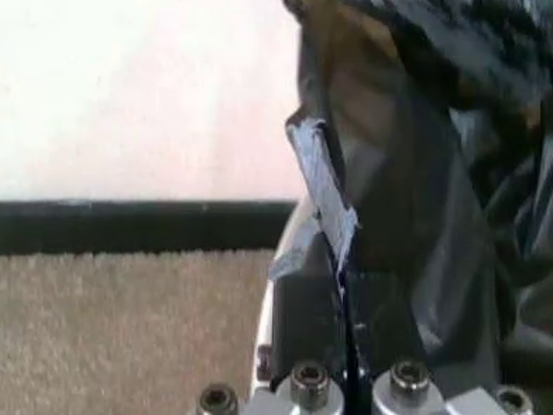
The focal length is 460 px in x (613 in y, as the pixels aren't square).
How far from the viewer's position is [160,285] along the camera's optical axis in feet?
1.49

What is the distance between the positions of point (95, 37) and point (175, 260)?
0.630 ft

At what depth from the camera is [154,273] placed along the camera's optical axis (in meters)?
0.46

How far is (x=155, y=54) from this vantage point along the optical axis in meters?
0.35

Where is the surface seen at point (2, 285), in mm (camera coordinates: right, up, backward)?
(-248, -54, -415)

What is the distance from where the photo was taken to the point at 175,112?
1.279 ft

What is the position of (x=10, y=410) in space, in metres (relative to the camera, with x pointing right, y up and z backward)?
(-0.213, -0.122, -0.360)

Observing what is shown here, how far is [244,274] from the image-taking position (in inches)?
19.16

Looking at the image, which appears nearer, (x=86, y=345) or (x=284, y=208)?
(x=86, y=345)

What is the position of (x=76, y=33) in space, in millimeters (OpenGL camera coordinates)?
(-139, 91, -331)

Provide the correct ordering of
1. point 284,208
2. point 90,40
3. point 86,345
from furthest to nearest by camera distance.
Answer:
1. point 284,208
2. point 86,345
3. point 90,40

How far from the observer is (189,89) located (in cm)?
38.1

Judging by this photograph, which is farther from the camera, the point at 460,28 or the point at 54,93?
the point at 54,93

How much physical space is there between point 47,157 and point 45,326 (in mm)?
113

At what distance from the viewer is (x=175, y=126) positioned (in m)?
0.40

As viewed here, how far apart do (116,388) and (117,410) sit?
16 millimetres

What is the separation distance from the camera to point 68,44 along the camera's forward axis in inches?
13.16

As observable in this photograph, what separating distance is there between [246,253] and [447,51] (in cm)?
34.6

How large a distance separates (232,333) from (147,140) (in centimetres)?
15.8

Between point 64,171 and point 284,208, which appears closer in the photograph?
point 64,171

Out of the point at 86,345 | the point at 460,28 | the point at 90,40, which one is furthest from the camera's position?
the point at 86,345

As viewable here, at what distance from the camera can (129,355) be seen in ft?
1.34

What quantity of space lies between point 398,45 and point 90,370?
33.2cm
